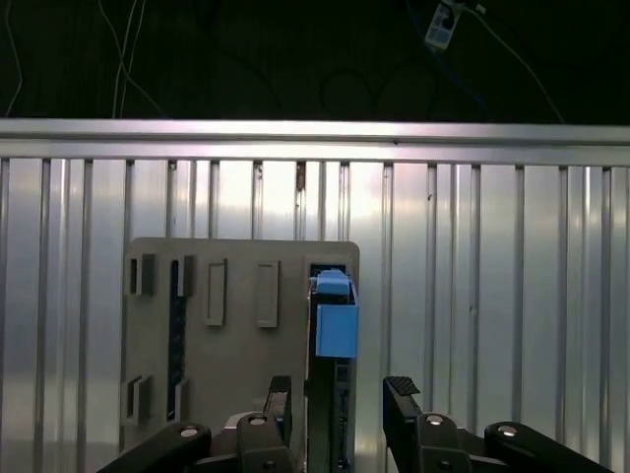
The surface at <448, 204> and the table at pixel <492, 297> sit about 0.093 metres from each other.
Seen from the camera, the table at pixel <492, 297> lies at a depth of 0.351 metres.
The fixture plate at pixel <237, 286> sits 0.346 metres from the camera.
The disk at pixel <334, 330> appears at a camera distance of 0.195 metres.
